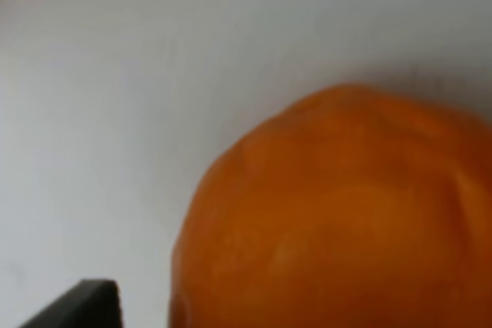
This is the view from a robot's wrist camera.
1. Report the horizontal and vertical correction that brings the gripper in line with the orange.
0.1 inches right / 0.7 inches up
